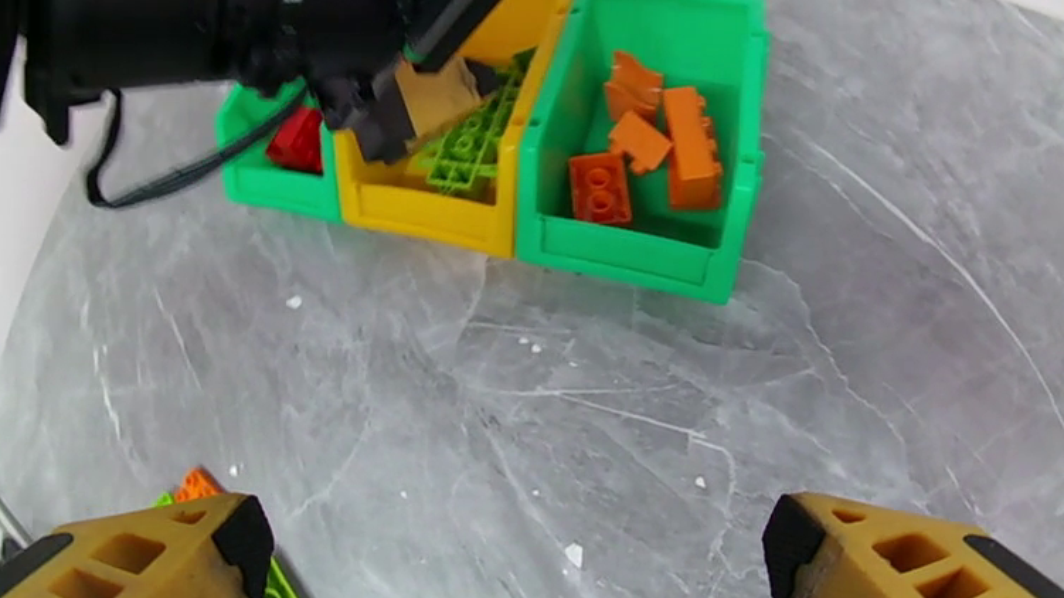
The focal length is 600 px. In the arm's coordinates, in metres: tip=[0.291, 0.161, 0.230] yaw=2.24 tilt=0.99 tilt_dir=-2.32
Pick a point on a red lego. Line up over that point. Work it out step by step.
Red lego: pixel (293, 149)
Where the gripper would land: (616, 534)
Gap right in the picture ≈ -0.202 m
Gap up in the picture ≈ 0.251 m
Picture right, in the arm's axes = (cos(yaw), sin(yaw)) = (cos(2.24), sin(2.24)) = (-0.620, 0.784)
Picture up, in the arm's axes = (-sin(yaw), cos(yaw)) = (-0.784, -0.620)
Move = gap right · picture right + gap up · picture up = -0.202 · (-0.620, 0.784) + 0.251 · (-0.784, -0.620) = (-0.072, -0.314) m
New position = tip + move = (0.291, 0.161) + (-0.072, -0.314) = (0.219, -0.153) m
Length of the move = √((-0.072)² + (-0.314)²) = 0.322 m
Lined up to begin with (within 0.02 m)? 0.322 ≥ 0.02, so no
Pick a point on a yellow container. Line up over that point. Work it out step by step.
Yellow container: pixel (381, 197)
Where the gripper would land: (616, 534)
Gap right in the picture ≈ -0.124 m
Gap up in the picture ≈ 0.196 m
Picture right, in the arm's axes = (cos(yaw), sin(yaw)) = (cos(2.24), sin(2.24)) = (-0.620, 0.784)
Picture up, in the arm's axes = (-sin(yaw), cos(yaw)) = (-0.784, -0.620)
Move = gap right · picture right + gap up · picture up = -0.124 · (-0.620, 0.784) + 0.196 · (-0.784, -0.620) = (-0.077, -0.219) m
New position = tip + move = (0.291, 0.161) + (-0.077, -0.219) = (0.214, -0.058) m
Length of the move = √((-0.077)² + (-0.219)²) = 0.232 m
Lined up to begin with (within 0.02 m)? 0.232 ≥ 0.02, so no
